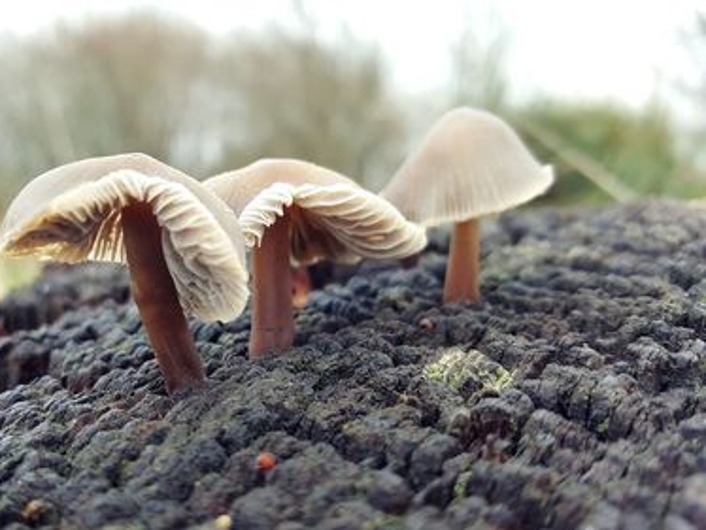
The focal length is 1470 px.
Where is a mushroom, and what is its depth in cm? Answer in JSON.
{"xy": [140, 238], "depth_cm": 16.2}
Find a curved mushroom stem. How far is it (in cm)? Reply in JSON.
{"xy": [159, 300], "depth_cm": 16.4}
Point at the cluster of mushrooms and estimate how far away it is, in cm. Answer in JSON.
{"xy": [270, 225], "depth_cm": 17.1}
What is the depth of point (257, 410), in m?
0.15
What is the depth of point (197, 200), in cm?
14.9
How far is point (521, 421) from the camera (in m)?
0.15
